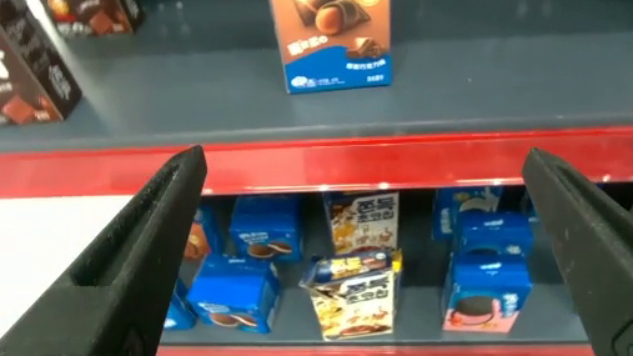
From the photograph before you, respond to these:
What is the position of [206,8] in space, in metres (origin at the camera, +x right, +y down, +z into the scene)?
(-0.131, -0.204, 0.501)

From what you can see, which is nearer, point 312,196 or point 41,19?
point 41,19

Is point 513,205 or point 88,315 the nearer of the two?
point 88,315

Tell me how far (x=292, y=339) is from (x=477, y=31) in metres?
0.49

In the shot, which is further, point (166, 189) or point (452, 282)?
point (452, 282)

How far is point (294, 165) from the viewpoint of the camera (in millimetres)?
316

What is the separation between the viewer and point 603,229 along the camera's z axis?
91 mm

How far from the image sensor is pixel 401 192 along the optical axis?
0.80 meters

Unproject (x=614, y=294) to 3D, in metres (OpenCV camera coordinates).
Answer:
(0.064, 0.025, 0.084)

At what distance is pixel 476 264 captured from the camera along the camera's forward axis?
524mm

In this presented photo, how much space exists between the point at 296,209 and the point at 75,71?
38.7 cm

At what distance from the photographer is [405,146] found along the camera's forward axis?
0.30 m

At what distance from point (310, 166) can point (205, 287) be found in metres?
0.38

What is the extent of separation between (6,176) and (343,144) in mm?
283

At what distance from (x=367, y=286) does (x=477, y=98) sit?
0.971 feet

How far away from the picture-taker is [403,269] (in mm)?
688

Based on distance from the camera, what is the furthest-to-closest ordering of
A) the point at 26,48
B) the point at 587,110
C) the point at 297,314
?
the point at 297,314 > the point at 26,48 > the point at 587,110

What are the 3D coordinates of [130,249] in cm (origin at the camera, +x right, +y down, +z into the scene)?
(-4.1, 1.6, 9.2)

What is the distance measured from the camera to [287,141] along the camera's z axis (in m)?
0.31

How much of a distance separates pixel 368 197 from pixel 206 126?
335 millimetres

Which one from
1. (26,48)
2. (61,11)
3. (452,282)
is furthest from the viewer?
(452,282)

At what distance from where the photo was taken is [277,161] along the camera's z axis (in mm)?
316

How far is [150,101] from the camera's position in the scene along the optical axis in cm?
36.6
